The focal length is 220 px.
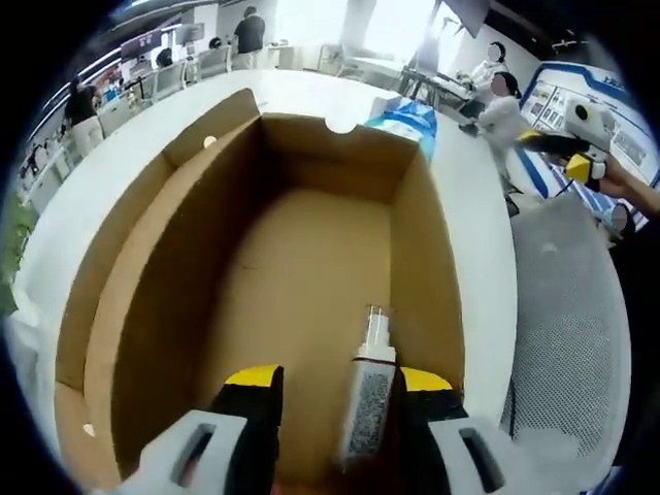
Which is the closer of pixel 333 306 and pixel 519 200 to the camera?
pixel 333 306

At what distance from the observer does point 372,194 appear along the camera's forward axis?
22.7 cm

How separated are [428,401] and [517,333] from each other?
0.237m

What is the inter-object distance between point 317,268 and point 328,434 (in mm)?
137

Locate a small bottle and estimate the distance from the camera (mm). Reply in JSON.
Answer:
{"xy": [366, 397], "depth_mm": 120}

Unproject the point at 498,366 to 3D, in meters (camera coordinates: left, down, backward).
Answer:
(-0.175, 0.109, -0.173)

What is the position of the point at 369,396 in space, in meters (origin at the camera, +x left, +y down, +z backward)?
(-0.019, 0.082, -0.120)

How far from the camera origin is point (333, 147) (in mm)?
181

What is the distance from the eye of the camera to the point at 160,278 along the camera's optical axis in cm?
8.8

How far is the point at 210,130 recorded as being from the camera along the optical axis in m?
0.166

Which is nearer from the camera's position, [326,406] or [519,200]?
[326,406]

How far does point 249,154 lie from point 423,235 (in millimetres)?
160

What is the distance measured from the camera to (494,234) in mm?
271

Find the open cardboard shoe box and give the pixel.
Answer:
(144,309)

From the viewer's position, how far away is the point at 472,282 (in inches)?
8.58

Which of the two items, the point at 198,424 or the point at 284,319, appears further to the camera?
the point at 284,319

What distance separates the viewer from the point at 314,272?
186mm

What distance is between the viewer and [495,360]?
6.95 inches

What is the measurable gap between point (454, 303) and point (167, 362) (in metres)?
0.170
